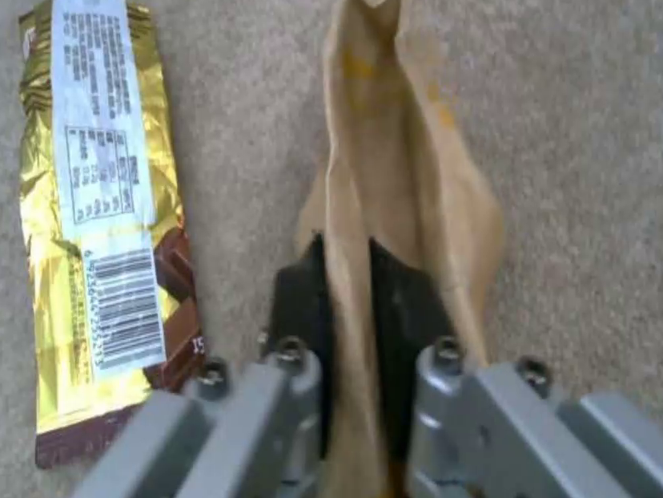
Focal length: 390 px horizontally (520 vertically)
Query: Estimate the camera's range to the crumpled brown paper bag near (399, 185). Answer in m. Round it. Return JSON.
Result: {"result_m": 0.15}
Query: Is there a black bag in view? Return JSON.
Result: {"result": false}
